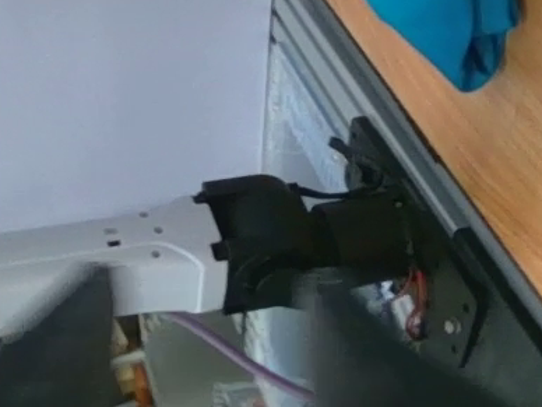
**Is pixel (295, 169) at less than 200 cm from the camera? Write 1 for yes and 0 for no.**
1

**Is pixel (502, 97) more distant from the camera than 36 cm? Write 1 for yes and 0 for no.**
1

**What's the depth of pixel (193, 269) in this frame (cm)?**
Pixel (193, 269) sits about 56.1 cm away.

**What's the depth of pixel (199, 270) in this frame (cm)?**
Approximately 56.2 cm.

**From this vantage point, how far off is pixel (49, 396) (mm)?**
Looks like 91 mm.

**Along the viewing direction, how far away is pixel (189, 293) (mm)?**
Estimated at 571 mm.

